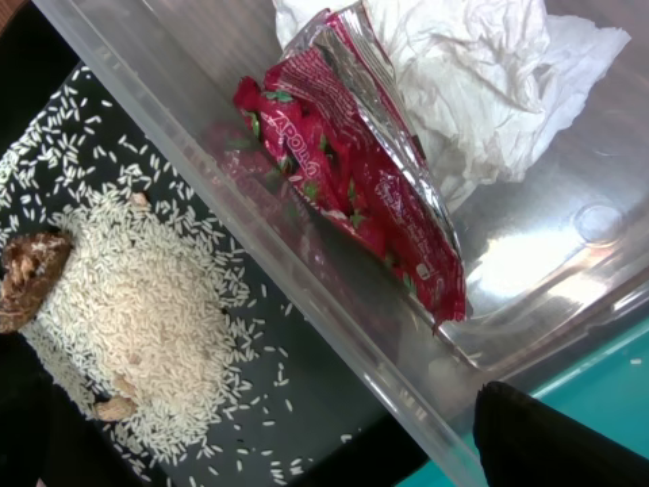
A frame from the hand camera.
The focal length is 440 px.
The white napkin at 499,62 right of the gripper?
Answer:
Yes.
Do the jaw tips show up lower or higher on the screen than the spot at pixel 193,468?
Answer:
Higher.
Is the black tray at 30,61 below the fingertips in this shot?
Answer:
No.
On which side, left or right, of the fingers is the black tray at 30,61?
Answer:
left
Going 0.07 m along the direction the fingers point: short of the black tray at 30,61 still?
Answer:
Yes.
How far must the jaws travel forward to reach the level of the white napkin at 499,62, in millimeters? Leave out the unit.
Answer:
102
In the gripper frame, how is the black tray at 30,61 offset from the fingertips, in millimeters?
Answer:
left by 121 / up by 58 / forward by 171
